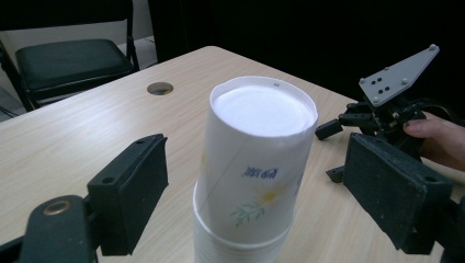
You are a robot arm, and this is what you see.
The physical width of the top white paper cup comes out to 5.1 cm.
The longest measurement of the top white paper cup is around 9.6 cm.
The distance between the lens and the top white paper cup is 11.4 cm.
